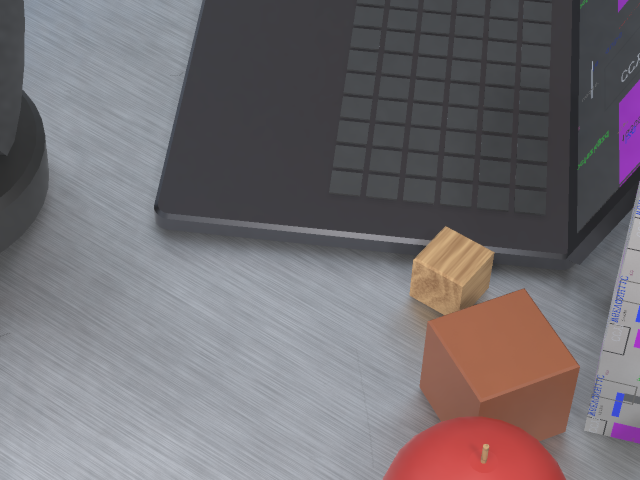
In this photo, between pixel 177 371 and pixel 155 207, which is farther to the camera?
pixel 155 207

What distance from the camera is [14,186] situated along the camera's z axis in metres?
0.885

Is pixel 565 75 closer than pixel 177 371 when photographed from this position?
No

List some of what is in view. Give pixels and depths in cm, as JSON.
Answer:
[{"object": "block", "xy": [500, 366], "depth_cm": 79.8}]

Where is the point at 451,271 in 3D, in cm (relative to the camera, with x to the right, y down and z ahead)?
(6.3, 1.5, 86.5)

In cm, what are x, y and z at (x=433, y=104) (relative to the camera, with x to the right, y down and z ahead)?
(6.1, -7.3, 96.9)

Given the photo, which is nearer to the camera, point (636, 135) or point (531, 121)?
point (636, 135)

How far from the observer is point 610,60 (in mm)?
942

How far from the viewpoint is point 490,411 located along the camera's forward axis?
79.4cm

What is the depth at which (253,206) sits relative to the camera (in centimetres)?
91.3

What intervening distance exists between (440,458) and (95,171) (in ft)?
0.966

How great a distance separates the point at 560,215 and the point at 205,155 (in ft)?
0.611

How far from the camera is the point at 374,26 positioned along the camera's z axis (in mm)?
1009

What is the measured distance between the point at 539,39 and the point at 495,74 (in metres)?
0.040

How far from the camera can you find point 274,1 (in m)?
1.022

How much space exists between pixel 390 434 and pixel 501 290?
107 mm

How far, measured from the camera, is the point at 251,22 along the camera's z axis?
1.009 meters

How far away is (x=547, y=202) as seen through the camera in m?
0.922
